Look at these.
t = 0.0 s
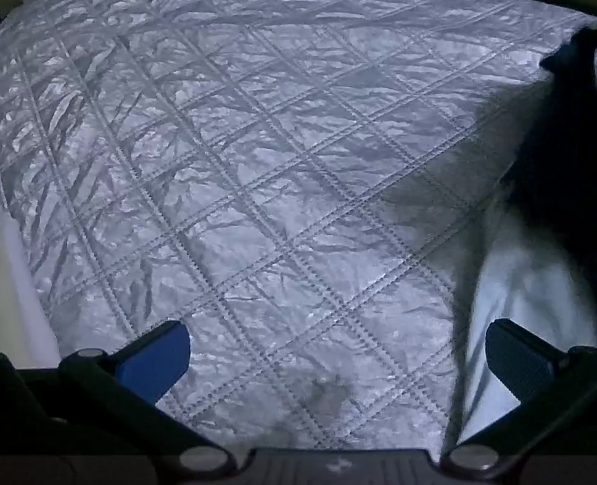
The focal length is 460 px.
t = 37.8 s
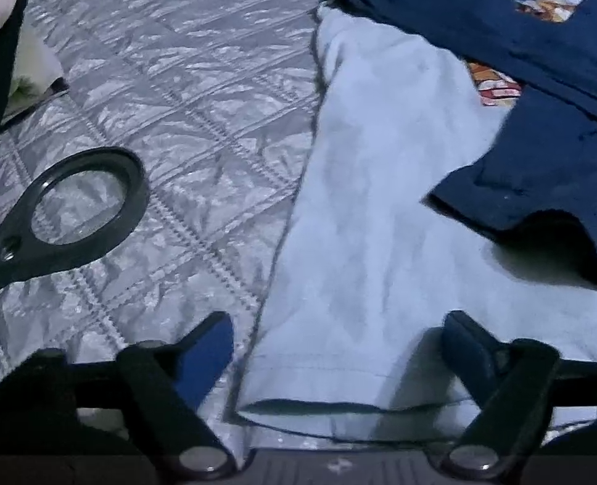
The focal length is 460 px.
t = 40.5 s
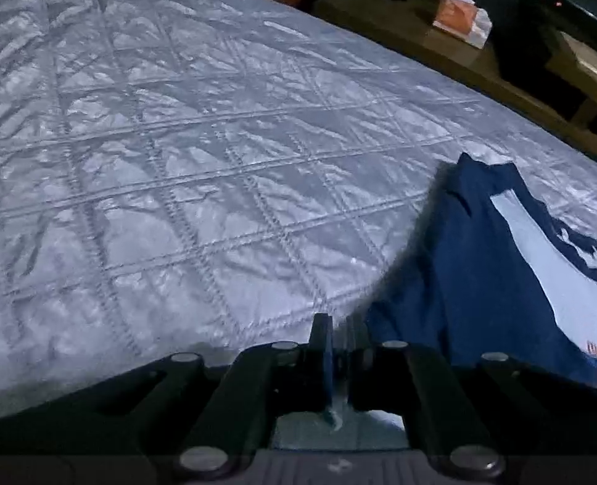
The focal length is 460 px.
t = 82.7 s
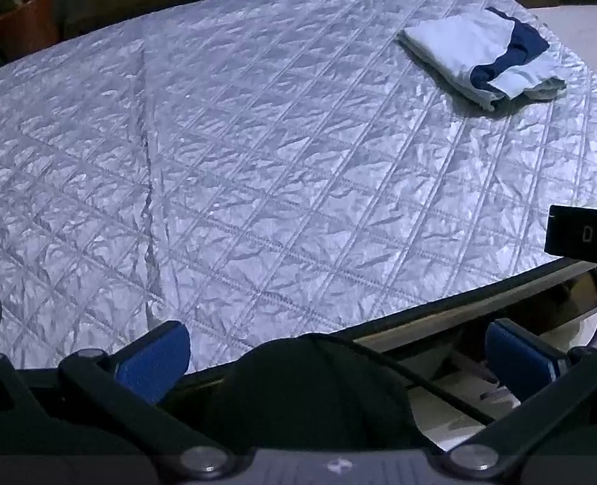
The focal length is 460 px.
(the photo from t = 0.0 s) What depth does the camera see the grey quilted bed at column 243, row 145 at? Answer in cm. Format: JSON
{"estimate_cm": 26.9}
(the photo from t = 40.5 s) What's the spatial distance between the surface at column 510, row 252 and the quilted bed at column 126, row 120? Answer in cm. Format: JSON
{"estimate_cm": 23.5}
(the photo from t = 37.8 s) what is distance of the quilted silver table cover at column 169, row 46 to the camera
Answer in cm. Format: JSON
{"estimate_cm": 28.2}
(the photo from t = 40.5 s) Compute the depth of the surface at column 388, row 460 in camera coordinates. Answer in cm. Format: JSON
{"estimate_cm": 5.9}
